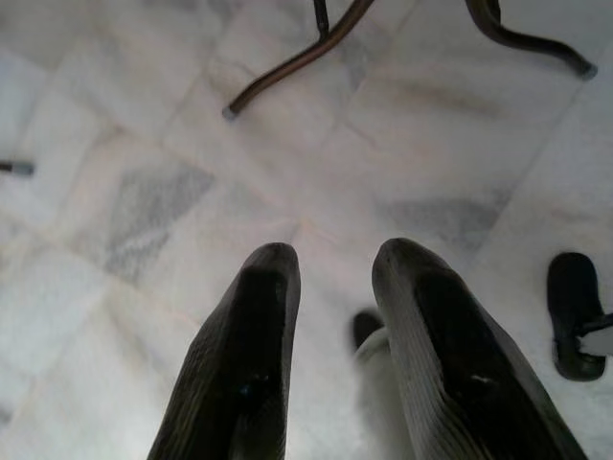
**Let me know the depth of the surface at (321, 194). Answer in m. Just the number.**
0.681

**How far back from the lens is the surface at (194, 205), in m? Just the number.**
0.704

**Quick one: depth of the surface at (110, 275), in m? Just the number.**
0.708

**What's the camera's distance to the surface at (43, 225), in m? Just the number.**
0.742

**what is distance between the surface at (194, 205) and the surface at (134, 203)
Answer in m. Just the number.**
0.118

